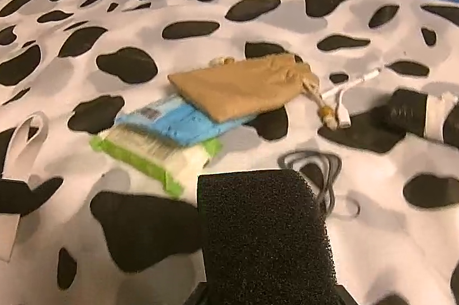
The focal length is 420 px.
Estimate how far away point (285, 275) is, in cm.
11.5
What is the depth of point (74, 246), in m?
0.290
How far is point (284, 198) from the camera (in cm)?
12.4
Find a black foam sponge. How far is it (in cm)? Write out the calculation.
Location: (270, 269)
Edges: (208, 298), (335, 283)
Size in pixels = √((335 - 208)² + (298 - 283)²) = 128 px
Physical size ≈ 3.6 cm
Depth = focal length · physical size / size in pixels = 420 · 3.6 / 128 = 11.8 cm
